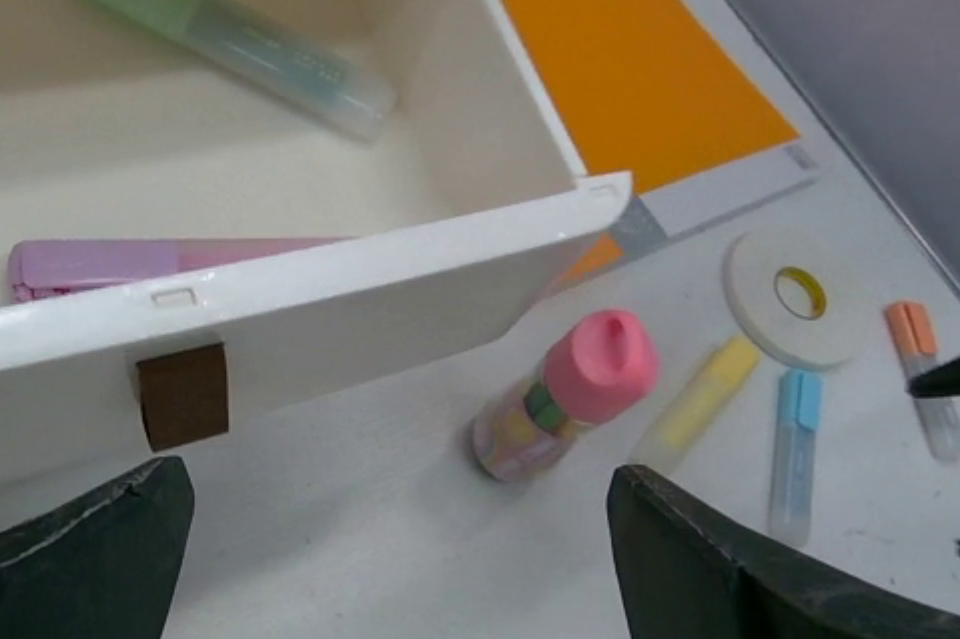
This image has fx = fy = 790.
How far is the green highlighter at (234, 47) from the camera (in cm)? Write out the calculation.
Actual size ≈ 2.2 cm
Opposite edges: (223, 69), (253, 12)
Apparent size = √((253 − 223)² + (69 − 12)²) = 64 px
Distance from the camera = focal length × actual size / apparent size = 790 × 2.2 / 64 = 27.2 cm
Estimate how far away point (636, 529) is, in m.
0.132
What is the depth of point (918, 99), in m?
0.636
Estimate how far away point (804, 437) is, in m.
0.490
